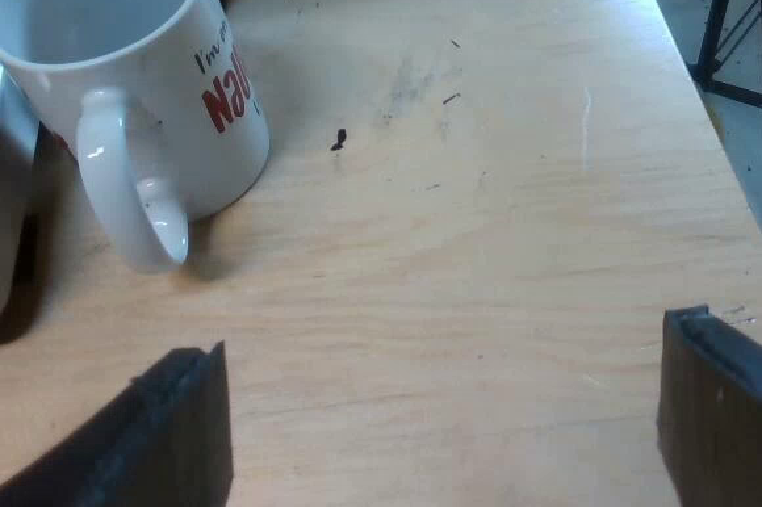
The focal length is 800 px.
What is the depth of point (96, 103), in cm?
27.6
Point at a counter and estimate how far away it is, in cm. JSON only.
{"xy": [515, 205], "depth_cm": 33.4}
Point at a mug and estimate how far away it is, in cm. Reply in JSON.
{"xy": [121, 61], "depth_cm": 27.4}
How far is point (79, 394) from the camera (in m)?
0.303
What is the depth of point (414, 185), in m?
0.346
